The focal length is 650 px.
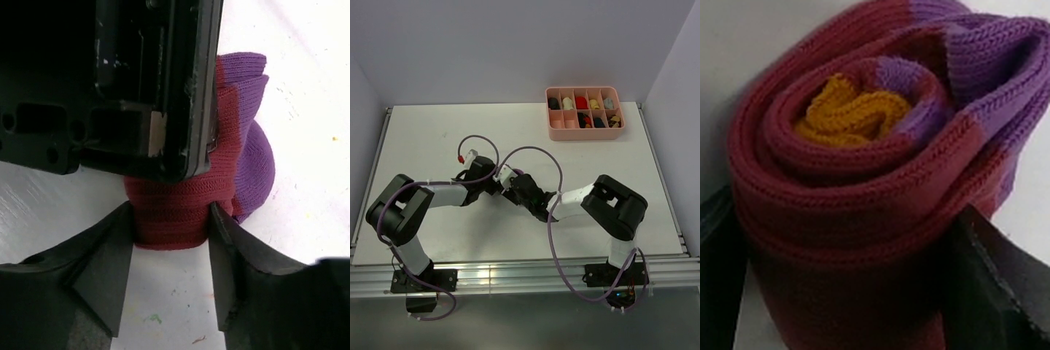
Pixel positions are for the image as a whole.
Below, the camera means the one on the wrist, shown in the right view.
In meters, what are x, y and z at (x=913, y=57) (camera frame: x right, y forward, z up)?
(0.008, 0.143, 0.026)

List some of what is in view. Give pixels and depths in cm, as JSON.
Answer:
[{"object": "socks", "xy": [886, 146], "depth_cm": 12.2}]

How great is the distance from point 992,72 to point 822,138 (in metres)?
0.04

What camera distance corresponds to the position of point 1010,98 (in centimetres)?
12.9

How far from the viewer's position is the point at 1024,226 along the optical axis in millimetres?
256

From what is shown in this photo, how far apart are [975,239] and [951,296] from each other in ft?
0.06

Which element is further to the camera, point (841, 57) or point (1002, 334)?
point (841, 57)

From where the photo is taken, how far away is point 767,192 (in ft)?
0.40

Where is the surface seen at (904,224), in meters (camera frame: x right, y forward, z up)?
(0.006, 0.123, -0.009)

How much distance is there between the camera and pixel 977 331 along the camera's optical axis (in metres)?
0.10

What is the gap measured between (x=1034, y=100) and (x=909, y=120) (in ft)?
0.10

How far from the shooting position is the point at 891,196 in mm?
118

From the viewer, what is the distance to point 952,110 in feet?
0.44

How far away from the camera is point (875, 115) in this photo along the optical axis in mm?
133

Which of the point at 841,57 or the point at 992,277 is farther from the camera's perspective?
the point at 841,57

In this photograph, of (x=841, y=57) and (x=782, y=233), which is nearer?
(x=782, y=233)

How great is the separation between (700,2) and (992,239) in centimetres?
7.3

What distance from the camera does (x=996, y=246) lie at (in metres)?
0.11
